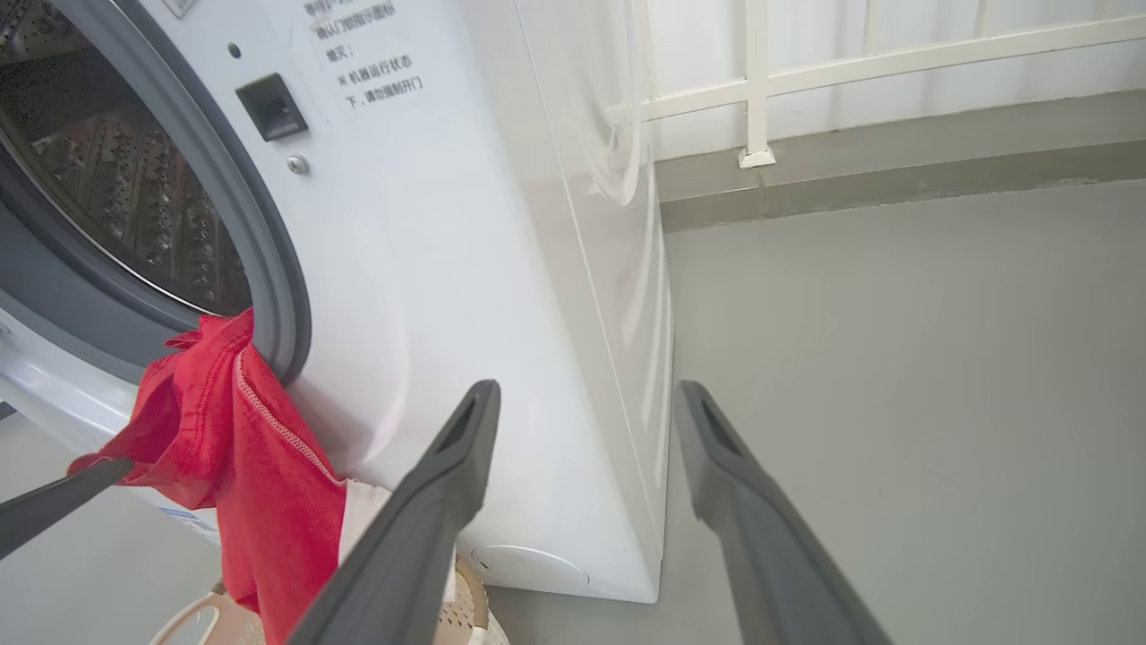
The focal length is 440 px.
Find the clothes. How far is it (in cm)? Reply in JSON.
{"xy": [252, 467], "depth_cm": 29.4}
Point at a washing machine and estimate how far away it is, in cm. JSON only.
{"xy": [448, 225], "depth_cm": 16.8}
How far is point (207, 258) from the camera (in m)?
0.529
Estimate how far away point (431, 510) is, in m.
0.073
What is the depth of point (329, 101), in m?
0.143
